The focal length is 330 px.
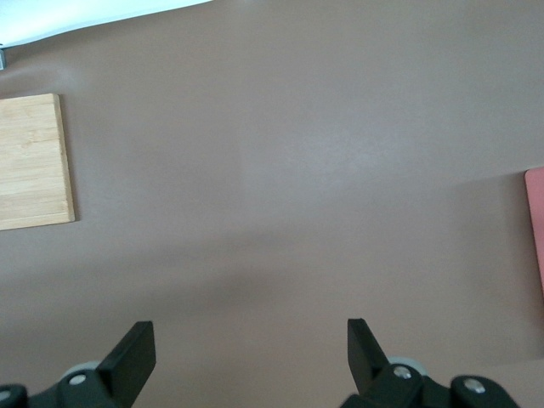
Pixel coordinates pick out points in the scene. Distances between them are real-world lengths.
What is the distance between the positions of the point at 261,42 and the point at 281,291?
454 mm

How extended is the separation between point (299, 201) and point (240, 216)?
11.0cm

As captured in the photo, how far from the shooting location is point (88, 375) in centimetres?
10.9

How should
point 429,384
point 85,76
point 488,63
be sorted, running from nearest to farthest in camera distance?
point 429,384
point 488,63
point 85,76

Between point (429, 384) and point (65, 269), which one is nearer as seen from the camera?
point (429, 384)

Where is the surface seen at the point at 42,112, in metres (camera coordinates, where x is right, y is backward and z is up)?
(-0.426, -0.597, 0.170)

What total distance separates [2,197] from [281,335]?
1.898 feet

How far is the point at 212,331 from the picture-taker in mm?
612

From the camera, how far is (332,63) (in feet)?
1.91

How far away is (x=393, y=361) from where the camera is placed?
1.950 feet

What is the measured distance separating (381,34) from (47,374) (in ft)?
2.92

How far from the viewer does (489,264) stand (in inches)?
22.94

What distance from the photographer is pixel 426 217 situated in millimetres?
585

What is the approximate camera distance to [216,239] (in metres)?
0.61

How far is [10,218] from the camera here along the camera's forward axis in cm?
60.6

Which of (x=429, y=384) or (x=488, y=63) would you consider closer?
(x=429, y=384)

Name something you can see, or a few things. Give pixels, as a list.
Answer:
- bin (535, 221)

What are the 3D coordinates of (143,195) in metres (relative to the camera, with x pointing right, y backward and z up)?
(-0.243, -0.610, 0.018)
